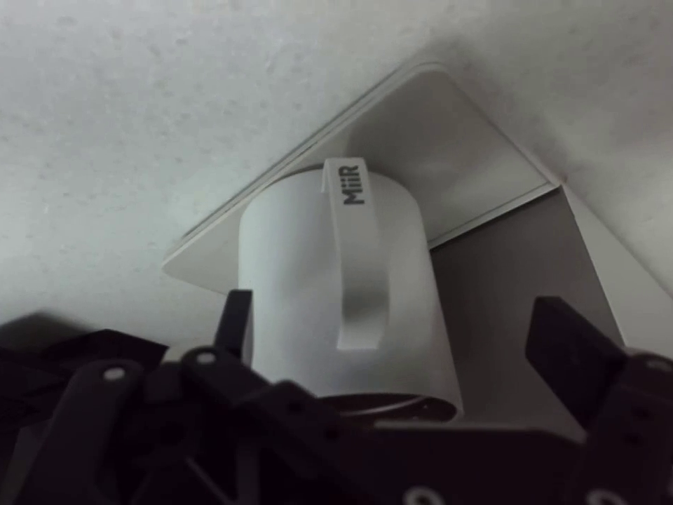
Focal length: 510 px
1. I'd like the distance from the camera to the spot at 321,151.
0.216m.
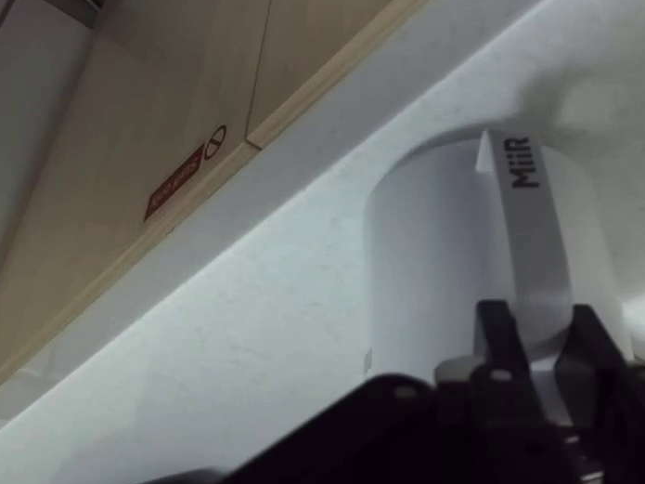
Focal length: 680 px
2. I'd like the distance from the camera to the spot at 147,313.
0.334m.
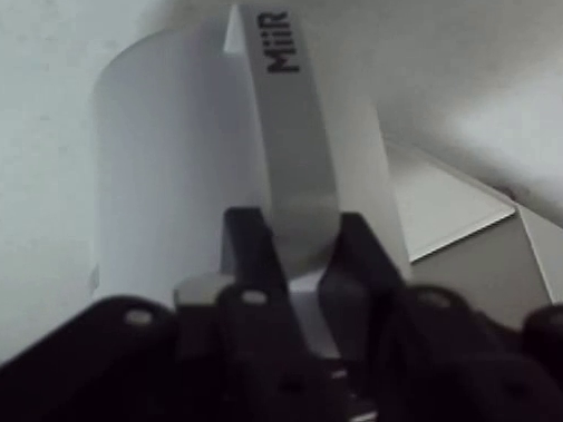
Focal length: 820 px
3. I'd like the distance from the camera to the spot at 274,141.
0.176m.
